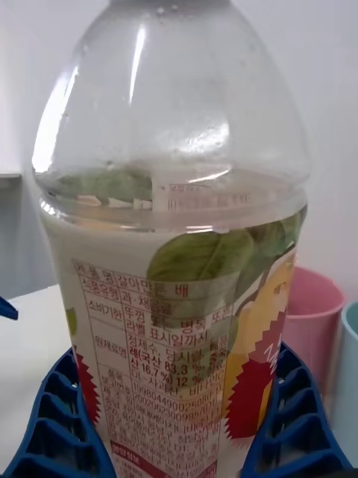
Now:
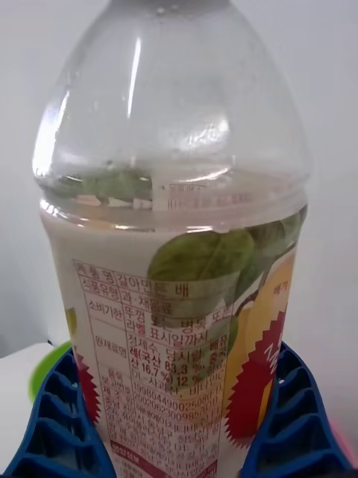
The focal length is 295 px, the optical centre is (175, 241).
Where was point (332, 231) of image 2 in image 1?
[347, 172]
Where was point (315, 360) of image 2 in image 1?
[327, 268]
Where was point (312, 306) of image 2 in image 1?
[328, 228]
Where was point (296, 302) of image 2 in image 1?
[316, 225]
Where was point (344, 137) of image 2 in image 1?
out of view
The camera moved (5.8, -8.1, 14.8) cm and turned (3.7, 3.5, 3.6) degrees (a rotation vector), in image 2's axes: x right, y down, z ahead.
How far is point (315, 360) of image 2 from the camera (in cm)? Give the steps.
Match in image 1: (327, 268)
Lens distortion: small
With the camera's turn undone = (327, 268) rotated by (-3.7, -3.5, -3.6) degrees = (308, 277)
Parallax in y = 277 - 360 = -83 px
Pixels from centre = 277 - 241 = 36 px
Depth = (focal length * move down - pixels from centre * move ahead) / parallax = (295 * (-8.1) - 36 * 14.8) / (-83) = (-2389.5 - 532.8) / (-83) = -2922.3 / (-83) = 35.2 cm
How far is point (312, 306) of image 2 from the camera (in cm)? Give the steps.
Match in image 1: (328, 228)
Lens distortion: small
With the camera's turn undone = (328, 228) rotated by (-3.7, -3.5, -3.6) degrees = (305, 238)
Parallax in y = 238 - 306 = -68 px
Pixels from centre = 238 - 241 = -3 px
Depth = (focal length * move down - pixels from centre * move ahead) / parallax = (295 * (-8.1) - (-3) * 14.8) / (-68) = (-2389.5 - (-44.4)) / (-68) = -2345.1 / (-68) = 34.5 cm
